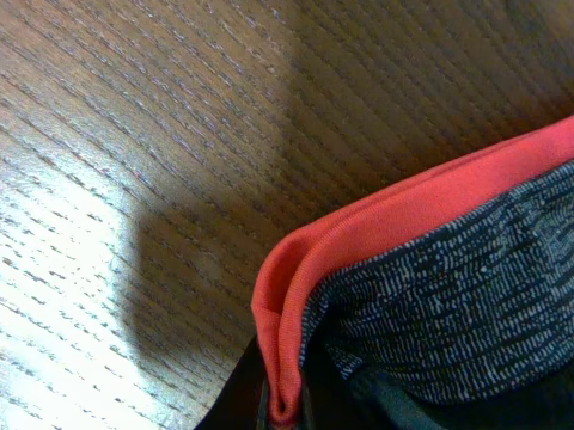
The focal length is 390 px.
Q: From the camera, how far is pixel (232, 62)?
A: Roughly 82 millimeters from the viewpoint.
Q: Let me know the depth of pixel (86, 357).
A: It's about 90 millimeters away.
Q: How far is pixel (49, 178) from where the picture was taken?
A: About 80 millimeters from the camera.
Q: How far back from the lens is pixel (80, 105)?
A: It's roughly 78 millimeters from the lens.
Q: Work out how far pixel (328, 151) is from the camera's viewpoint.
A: Estimated at 90 millimeters.
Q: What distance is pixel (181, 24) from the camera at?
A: Roughly 79 millimeters from the viewpoint.
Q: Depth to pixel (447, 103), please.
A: 93 millimeters or so.
